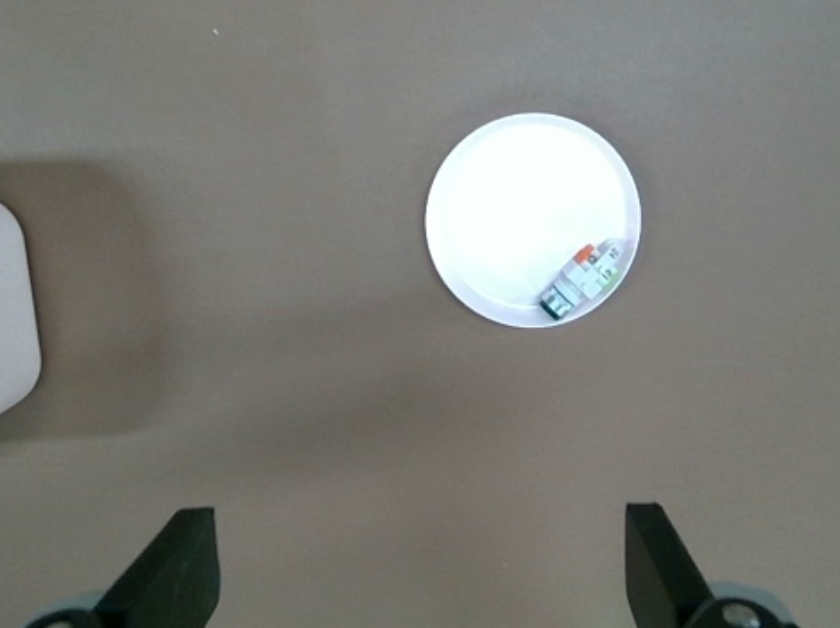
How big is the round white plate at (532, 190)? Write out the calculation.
Actual size ≈ 18.6 cm
Edges: (533, 113), (533, 326)
Apparent size = 326 − 113 = 213 px
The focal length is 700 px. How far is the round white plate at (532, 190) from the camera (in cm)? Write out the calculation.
Depth = focal length × actual size ÷ apparent size = 700 × 18.6 ÷ 213 = 61.1 cm
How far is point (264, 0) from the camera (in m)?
0.59
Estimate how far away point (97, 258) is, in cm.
62.8
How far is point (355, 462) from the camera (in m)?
0.65
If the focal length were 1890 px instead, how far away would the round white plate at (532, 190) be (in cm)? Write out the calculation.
Depth = focal length × actual size ÷ apparent size = 1890 × 18.6 ÷ 213 = 165.0 cm
